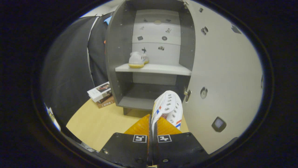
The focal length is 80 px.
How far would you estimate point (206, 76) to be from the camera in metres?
0.181

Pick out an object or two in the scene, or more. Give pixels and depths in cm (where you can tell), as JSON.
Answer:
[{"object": "open shoe cabinet", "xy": [118, 47], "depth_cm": 29.7}, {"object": "white shoe", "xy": [168, 107]}, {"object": "shelf", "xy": [162, 69], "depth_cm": 31.4}]

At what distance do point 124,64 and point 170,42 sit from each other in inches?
14.00

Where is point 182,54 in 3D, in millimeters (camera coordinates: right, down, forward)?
(195, -226, 403)

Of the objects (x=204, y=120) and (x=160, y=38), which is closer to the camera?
(x=204, y=120)

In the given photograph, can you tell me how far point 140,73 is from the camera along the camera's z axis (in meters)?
0.577

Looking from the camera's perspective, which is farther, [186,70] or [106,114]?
[106,114]

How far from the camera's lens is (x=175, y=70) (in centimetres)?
30.3

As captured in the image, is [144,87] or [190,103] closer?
[190,103]

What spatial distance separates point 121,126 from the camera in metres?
0.365

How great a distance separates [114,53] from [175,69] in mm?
285

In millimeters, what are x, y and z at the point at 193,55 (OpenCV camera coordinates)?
(180, -155, 264)

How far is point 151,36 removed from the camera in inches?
16.53

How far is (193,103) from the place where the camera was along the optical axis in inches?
9.77

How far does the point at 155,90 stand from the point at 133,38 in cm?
46.3

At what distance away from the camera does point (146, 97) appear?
1.439 feet

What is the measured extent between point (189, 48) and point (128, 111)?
573 mm

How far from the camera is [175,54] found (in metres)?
0.472
